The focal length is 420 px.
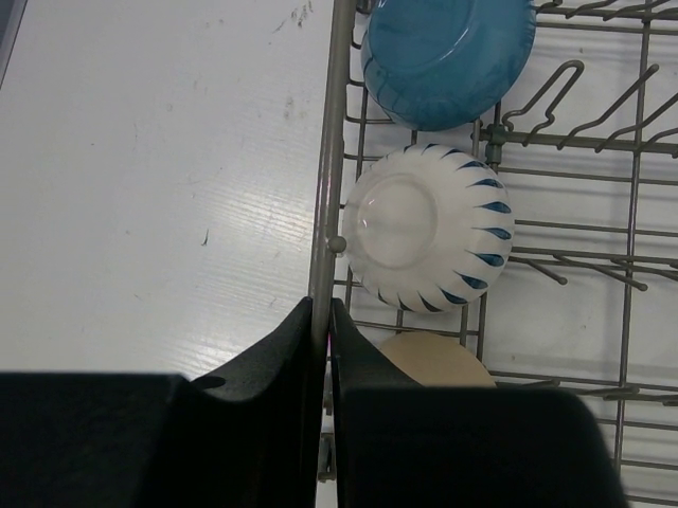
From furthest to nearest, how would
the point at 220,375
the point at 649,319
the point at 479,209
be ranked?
the point at 649,319 → the point at 479,209 → the point at 220,375

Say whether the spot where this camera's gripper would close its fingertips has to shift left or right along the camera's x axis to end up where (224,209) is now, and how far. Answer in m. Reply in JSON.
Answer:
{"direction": "left", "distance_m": 0.092}

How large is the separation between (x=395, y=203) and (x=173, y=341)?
0.232 m

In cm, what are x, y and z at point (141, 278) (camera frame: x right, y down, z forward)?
(-17.0, 1.9, 35.8)

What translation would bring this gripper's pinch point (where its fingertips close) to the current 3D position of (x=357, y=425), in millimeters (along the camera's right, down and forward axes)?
(8, -1, -109)

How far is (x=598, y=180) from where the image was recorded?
34.1 centimetres

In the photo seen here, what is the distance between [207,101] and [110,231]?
142 millimetres

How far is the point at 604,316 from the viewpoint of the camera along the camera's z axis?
33.6 cm

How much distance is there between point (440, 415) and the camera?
0.031 m

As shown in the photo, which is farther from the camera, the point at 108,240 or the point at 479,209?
the point at 108,240

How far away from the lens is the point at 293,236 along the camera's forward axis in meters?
0.353

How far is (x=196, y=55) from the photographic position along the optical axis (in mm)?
366

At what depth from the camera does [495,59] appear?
0.240m

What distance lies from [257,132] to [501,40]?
205mm

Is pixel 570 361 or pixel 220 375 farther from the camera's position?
pixel 570 361

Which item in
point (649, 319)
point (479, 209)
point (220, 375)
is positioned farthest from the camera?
point (649, 319)

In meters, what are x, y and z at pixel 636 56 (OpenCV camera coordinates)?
(0.249, -0.167, 0.342)

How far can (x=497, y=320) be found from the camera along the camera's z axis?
13.40 inches

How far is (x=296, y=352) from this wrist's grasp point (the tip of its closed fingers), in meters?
0.047

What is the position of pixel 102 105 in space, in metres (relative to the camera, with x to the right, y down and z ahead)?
(-0.211, -0.136, 0.368)

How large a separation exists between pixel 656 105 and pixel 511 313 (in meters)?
0.211

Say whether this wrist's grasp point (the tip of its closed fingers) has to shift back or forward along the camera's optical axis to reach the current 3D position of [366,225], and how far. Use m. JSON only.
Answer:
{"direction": "forward", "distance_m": 0.098}

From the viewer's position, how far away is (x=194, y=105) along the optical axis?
363 millimetres

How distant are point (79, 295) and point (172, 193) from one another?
121 millimetres

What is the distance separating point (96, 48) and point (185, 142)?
123mm

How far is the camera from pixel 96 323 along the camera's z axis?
1.173 ft

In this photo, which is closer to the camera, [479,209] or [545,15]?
[479,209]
